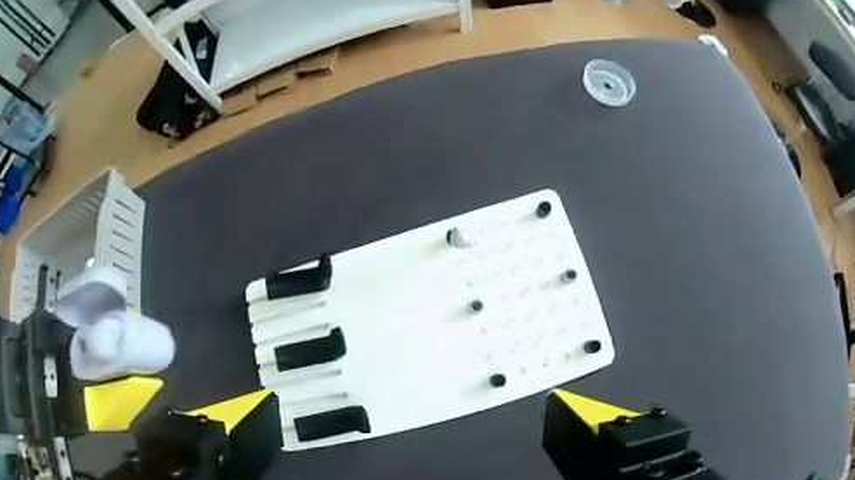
i wonder if the board is wider than 9 cm
Reply YES or NO.
Answer: YES.
